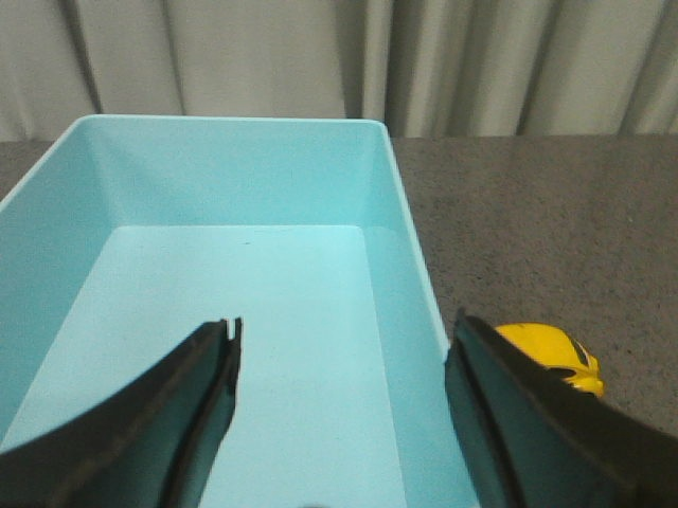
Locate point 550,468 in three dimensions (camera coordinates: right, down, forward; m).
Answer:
(0.029, 0.033, 0.073)

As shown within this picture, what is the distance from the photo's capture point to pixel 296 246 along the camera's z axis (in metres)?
0.443

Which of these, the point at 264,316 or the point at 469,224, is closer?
the point at 264,316

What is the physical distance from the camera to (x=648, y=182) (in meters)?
0.558

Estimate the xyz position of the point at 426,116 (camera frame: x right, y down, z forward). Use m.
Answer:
(0.106, -0.140, 0.639)

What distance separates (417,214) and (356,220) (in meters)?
0.067

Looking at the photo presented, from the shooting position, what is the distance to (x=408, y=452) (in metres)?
0.270

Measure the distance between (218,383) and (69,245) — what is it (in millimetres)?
307

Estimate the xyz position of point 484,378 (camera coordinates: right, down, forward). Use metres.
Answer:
(0.027, 0.028, 0.097)

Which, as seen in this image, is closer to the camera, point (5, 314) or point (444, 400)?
point (444, 400)

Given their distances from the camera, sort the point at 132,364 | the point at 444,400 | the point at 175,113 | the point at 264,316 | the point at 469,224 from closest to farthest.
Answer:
the point at 444,400
the point at 132,364
the point at 264,316
the point at 469,224
the point at 175,113

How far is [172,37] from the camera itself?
55.7 centimetres

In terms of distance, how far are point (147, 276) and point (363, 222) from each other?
184 mm

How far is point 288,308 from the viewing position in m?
0.381

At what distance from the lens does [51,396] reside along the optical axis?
12.30 inches

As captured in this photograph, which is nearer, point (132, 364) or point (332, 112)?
point (132, 364)

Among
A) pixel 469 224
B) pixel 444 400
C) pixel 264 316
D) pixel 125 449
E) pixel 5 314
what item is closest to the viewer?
pixel 125 449

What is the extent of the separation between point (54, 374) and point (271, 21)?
1.283 ft

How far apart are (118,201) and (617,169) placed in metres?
0.516

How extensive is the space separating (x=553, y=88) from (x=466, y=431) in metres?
0.628

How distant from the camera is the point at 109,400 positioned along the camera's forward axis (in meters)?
0.079

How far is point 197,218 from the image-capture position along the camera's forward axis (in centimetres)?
45.6

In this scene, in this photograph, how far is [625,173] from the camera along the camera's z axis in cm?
57.5
